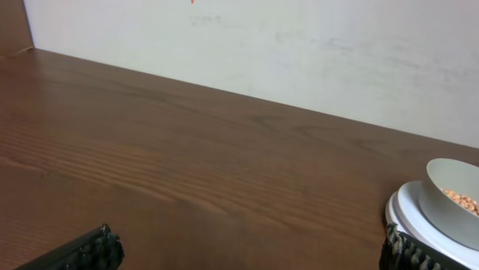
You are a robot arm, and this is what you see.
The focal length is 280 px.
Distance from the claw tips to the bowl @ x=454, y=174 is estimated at 364 mm.
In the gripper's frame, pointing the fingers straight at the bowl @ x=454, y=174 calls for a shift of 257 mm to the right and 114 mm down.
